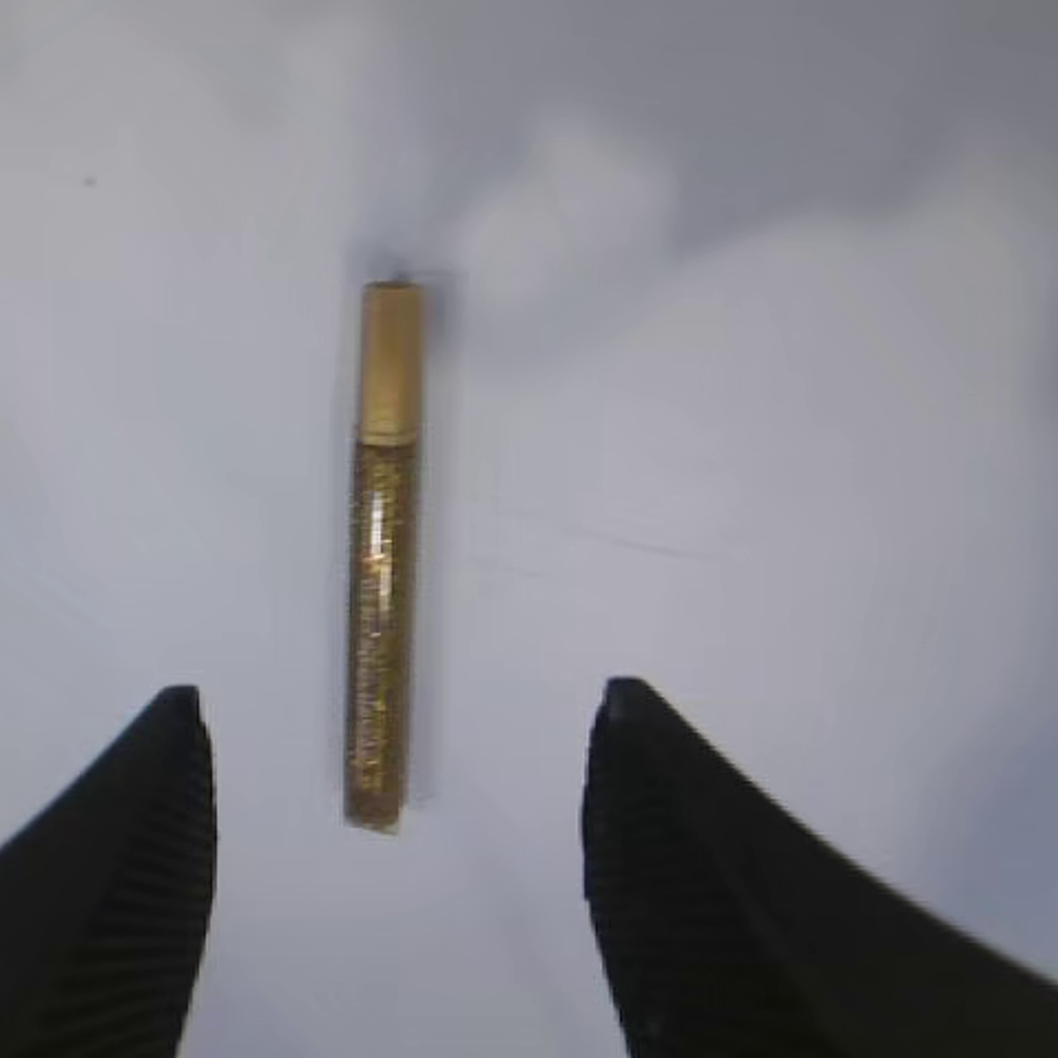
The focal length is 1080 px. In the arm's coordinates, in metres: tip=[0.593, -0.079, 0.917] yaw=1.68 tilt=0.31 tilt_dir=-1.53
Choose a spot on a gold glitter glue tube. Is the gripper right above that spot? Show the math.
Gold glitter glue tube: at (390, 370)
Going straight down, the gripper lands at: (556, 393)
Error right in the image ≈ -0.032 m
Error up in the image ≈ 0.005 m
Image right, in the arm's axes = (cos(yaw), sin(yaw)) = (cos(1.68), sin(1.68)) = (-0.109, 0.994)
Image up, in the arm's axes = (-sin(yaw), cos(yaw)) = (-0.994, -0.109)
Move = error right · image right + error up · image up = -0.032 · (-0.109, 0.994) + 0.005 · (-0.994, -0.109) = (-0.001, -0.032) m
Target = tip + move = (0.593, -0.079) + (-0.001, -0.032) = (0.592, -0.111) m
Length of the move = √((-0.001)² + (-0.032)²) = 0.032 m
Lined up (within 0.02 m)? 0.032 ≥ 0.02, so no
